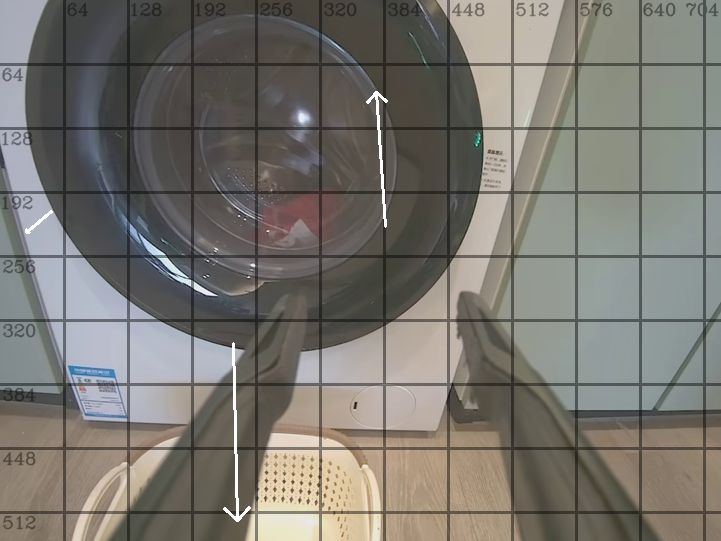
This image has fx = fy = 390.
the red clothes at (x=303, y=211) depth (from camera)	0.503 metres.
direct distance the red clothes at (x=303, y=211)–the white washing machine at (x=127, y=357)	0.348 metres.
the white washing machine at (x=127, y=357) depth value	0.593 metres.
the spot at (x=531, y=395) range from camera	0.068 metres.
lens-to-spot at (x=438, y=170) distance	0.425 metres.
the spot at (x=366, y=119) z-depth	0.424 metres.
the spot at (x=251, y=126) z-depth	0.453 metres.
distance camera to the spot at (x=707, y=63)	0.411 metres.
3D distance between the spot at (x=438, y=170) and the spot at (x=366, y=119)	0.097 metres.
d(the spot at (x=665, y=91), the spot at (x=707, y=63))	0.060 metres.
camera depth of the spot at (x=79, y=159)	0.428 metres.
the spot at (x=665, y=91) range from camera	0.424 metres.
